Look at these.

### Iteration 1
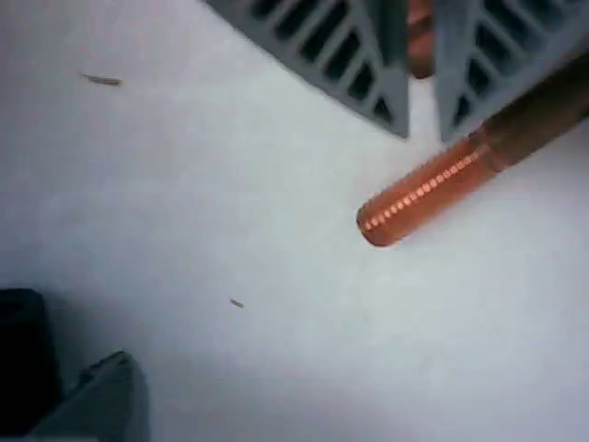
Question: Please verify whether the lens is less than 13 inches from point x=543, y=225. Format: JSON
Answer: {"answer": true}


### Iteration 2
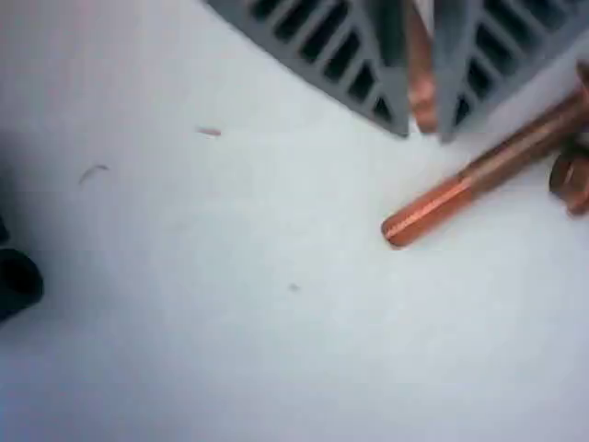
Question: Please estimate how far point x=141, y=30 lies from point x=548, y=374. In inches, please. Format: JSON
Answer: {"answer_in": 13.0}

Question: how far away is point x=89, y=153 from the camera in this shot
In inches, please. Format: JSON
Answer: {"answer_in": 9.8}


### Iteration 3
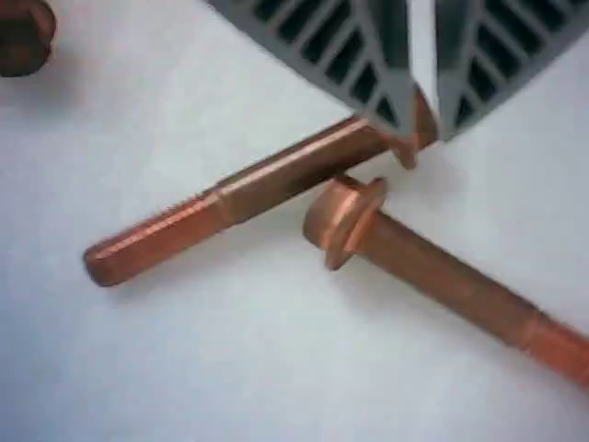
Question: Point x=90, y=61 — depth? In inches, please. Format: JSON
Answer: {"answer_in": 6.4}


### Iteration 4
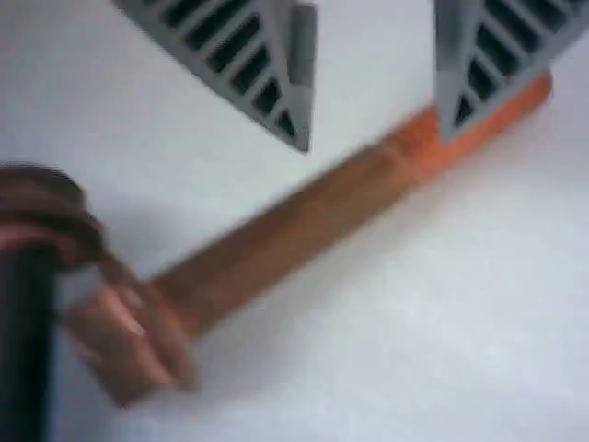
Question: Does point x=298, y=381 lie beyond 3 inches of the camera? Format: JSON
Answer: {"answer": true}


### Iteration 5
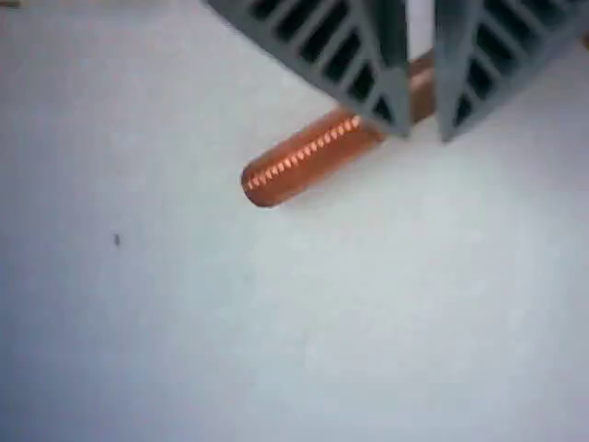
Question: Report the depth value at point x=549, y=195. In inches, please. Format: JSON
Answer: {"answer_in": 7.9}

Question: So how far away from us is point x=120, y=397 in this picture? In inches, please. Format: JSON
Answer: {"answer_in": 5.8}

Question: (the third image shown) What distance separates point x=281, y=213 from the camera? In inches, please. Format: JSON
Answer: {"answer_in": 7.4}

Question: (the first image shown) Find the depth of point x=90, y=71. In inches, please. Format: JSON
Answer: {"answer_in": 7.7}

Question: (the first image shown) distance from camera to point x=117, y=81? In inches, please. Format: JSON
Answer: {"answer_in": 7.7}

